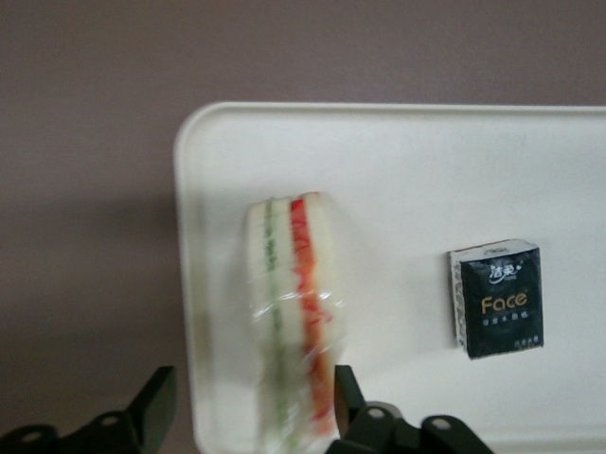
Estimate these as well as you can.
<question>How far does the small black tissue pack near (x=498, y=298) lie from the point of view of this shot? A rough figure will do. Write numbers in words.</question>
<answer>nine inches</answer>
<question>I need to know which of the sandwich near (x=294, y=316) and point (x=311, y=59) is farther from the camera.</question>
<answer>point (x=311, y=59)</answer>
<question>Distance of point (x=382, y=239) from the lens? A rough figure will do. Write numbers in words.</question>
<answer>ten inches</answer>
